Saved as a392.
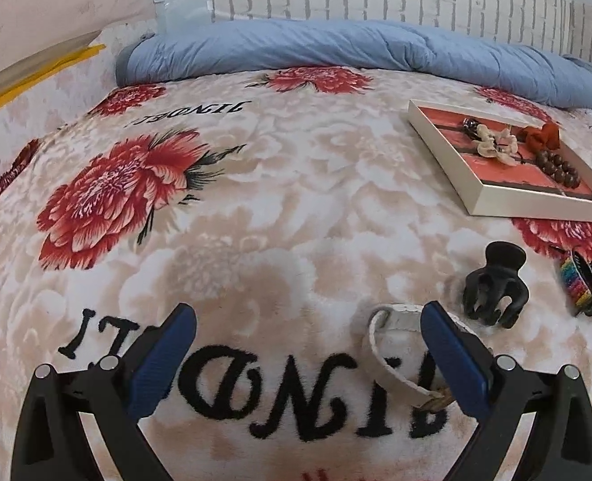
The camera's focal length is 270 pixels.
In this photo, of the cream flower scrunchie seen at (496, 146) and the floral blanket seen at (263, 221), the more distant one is the cream flower scrunchie.
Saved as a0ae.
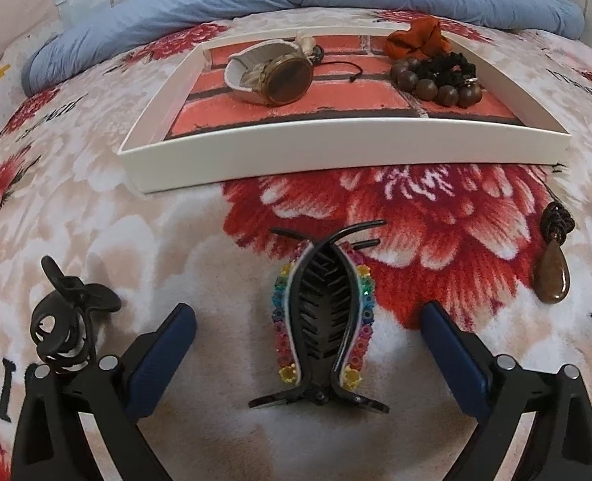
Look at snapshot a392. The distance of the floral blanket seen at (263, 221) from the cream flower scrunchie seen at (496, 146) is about 13 inches.
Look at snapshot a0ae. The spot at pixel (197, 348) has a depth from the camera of 4 inches.
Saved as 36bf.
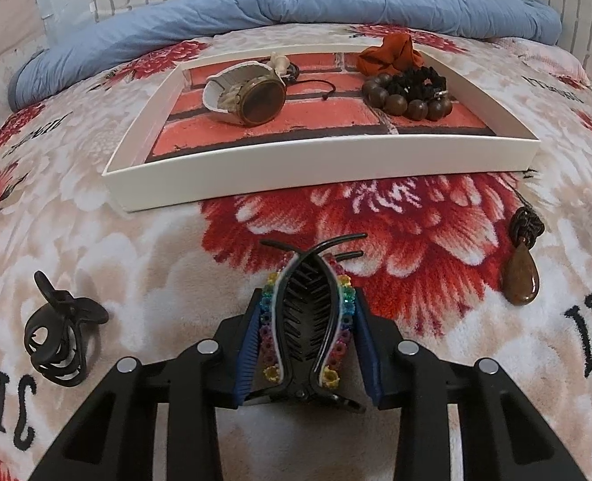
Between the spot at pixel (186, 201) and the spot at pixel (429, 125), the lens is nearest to the spot at pixel (186, 201).
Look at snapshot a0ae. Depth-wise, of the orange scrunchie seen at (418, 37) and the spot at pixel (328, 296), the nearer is the spot at pixel (328, 296).
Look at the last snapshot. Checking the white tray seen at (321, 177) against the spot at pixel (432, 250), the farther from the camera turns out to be the white tray seen at (321, 177).
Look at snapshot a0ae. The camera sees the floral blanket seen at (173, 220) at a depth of 6 inches.
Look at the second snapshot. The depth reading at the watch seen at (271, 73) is 7 inches.
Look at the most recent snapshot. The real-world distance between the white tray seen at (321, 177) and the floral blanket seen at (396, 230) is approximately 2 inches.
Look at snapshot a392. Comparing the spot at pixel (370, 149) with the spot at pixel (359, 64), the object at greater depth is the spot at pixel (359, 64).
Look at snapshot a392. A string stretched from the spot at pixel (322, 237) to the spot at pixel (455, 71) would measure 30 inches.
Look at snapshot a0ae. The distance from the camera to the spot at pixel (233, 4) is 19 inches.
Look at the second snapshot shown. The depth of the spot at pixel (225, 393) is 4 inches.
